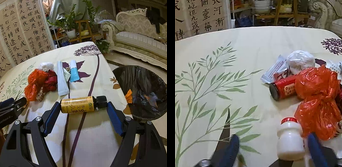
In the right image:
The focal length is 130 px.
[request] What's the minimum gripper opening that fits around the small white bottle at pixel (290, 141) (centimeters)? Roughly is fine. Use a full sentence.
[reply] To grasp the small white bottle at pixel (290, 141), the gripper must open about 2 cm.
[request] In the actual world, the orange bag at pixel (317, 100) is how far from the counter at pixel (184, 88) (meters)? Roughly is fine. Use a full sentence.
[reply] The straight-line distance between the orange bag at pixel (317, 100) and the counter at pixel (184, 88) is 0.20 m.
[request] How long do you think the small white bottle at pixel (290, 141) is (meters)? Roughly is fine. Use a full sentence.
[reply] The overall length of the small white bottle at pixel (290, 141) works out to 0.04 m.
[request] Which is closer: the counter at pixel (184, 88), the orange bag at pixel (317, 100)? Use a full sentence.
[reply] Comparing the counter at pixel (184, 88) and the orange bag at pixel (317, 100), the smaller distance from the camera belongs to the orange bag.
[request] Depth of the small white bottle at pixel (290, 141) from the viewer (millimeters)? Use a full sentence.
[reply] The distance between the lens and the small white bottle at pixel (290, 141) is 114 mm.
